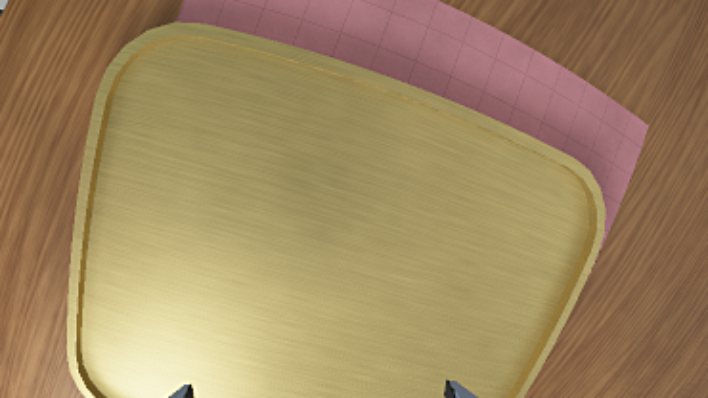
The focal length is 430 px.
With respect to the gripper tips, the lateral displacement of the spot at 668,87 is 9.1 inches to the right.
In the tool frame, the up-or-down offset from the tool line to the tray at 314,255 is 1.0 inches up.
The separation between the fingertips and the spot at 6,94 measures 9.2 inches.
